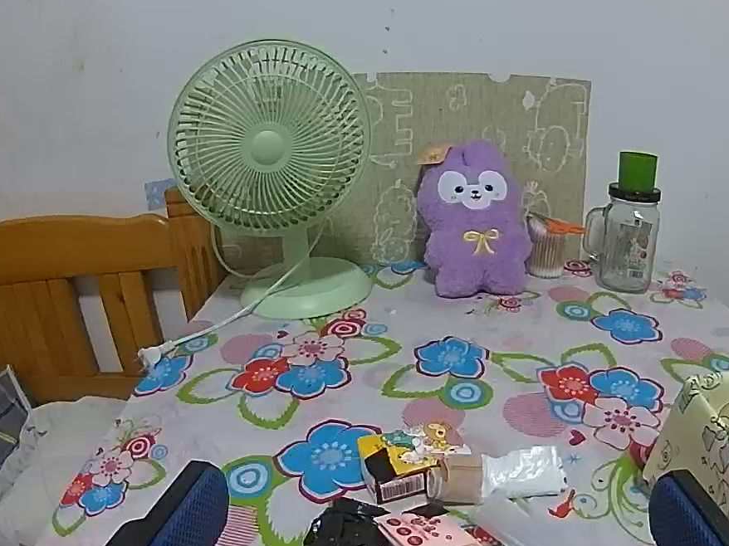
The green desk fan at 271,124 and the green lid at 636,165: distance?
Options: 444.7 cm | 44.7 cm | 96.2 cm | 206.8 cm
44.7 cm
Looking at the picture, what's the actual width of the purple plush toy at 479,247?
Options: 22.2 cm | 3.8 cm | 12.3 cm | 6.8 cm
12.3 cm
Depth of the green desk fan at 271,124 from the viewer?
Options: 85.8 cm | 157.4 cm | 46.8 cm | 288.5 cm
46.8 cm
